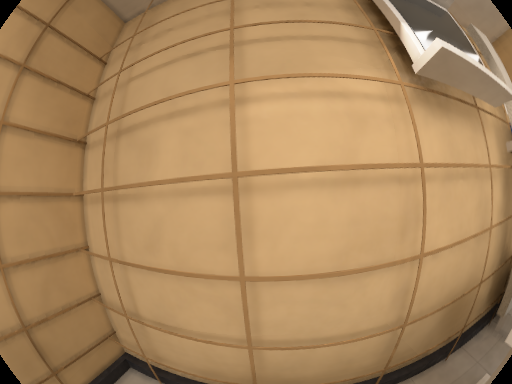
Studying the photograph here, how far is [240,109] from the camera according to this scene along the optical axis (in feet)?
1.909

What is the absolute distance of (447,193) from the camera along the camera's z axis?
455 millimetres

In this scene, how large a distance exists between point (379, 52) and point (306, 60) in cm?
37.0

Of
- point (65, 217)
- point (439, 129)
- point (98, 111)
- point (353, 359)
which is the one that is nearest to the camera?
point (439, 129)

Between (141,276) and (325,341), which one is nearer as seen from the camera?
(325,341)

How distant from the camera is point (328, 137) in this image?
53.9 centimetres

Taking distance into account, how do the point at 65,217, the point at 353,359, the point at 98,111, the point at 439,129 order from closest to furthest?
the point at 439,129, the point at 353,359, the point at 65,217, the point at 98,111

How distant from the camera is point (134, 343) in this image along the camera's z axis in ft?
2.168

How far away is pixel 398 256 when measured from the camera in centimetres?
49.1

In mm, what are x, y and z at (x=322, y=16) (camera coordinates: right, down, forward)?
(315, -832, 538)

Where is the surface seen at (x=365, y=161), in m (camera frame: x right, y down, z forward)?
(0.359, -0.100, 0.519)

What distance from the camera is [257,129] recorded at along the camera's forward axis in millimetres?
572

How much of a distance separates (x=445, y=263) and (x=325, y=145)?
77.3cm

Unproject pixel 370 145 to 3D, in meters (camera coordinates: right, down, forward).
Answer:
(0.384, -0.156, 0.517)

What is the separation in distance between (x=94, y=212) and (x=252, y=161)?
0.867 m

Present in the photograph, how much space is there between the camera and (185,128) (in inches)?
24.05

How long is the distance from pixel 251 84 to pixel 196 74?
24.8 centimetres

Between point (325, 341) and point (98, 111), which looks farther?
point (98, 111)

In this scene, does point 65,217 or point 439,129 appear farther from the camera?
point 65,217

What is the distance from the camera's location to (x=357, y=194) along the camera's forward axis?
1.715ft

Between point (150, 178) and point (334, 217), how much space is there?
67.7 centimetres

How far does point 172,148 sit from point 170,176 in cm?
10.5

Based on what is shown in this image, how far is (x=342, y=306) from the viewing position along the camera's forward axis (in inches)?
20.38
